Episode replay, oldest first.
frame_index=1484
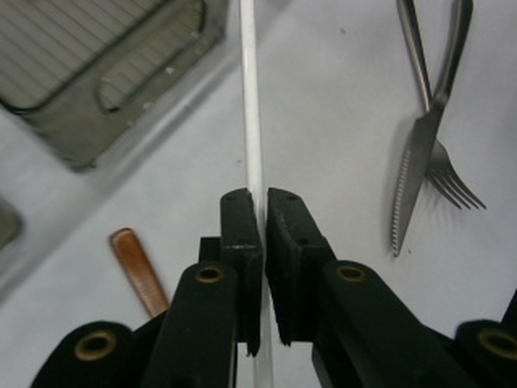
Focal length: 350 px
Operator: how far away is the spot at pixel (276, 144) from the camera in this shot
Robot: 0.240 m
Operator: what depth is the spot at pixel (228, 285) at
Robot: 0.064 m
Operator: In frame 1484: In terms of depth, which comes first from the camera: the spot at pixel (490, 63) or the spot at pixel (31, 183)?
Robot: The spot at pixel (31, 183)
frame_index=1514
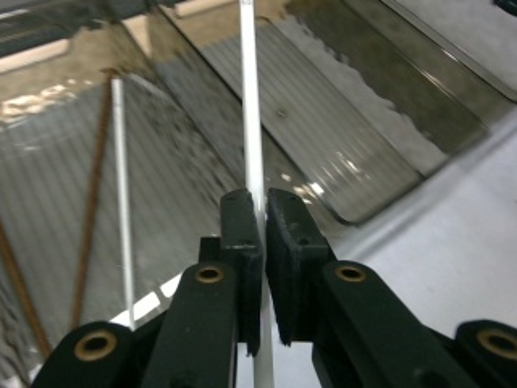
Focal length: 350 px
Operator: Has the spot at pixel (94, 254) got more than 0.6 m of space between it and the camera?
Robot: No
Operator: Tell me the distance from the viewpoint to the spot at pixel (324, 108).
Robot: 0.353 m
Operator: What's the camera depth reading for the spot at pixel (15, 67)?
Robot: 0.270 m
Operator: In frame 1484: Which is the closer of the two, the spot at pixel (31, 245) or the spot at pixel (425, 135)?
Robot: The spot at pixel (31, 245)
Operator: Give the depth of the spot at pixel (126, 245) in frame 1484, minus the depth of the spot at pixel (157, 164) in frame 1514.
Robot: -0.089 m
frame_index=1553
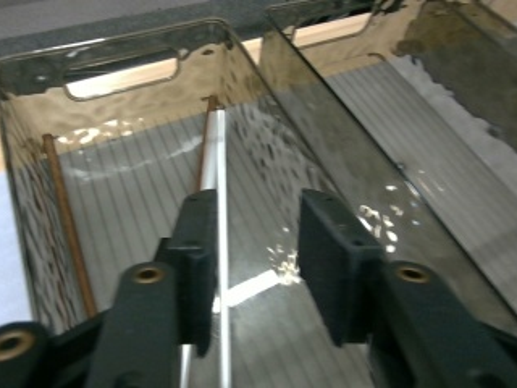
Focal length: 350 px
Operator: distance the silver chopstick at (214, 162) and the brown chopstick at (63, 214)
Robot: 0.113 m
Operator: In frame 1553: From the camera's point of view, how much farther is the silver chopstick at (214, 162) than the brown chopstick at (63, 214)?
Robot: 0.043 m
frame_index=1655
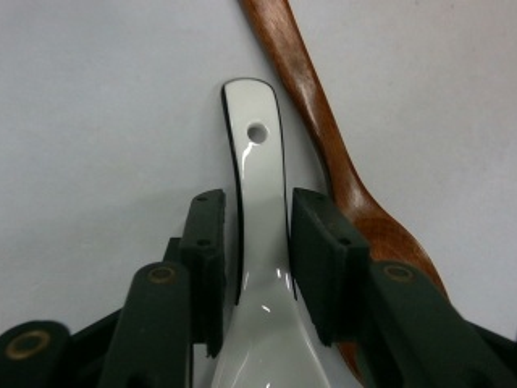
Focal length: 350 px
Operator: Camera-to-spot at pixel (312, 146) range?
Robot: 0.120 m
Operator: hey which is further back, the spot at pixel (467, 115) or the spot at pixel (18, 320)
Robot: The spot at pixel (467, 115)
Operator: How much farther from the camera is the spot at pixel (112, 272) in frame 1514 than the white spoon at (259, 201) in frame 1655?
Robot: 0.149 m
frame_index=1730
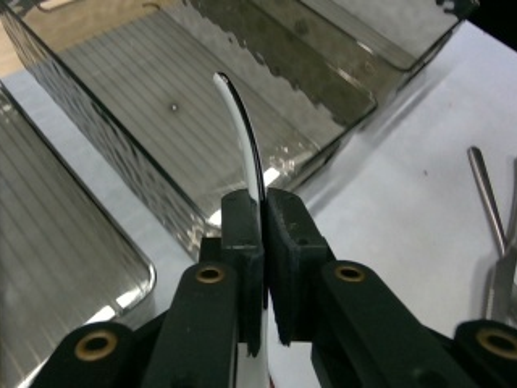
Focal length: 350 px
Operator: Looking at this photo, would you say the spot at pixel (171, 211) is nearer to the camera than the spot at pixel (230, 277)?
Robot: No
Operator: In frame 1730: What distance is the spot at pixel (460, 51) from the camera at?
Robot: 0.435 m
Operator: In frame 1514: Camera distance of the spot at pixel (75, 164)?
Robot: 0.273 m
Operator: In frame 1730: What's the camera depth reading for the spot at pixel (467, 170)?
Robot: 0.344 m
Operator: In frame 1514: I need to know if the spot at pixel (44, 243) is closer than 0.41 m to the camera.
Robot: Yes
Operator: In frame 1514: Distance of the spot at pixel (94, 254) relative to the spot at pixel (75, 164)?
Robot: 0.081 m
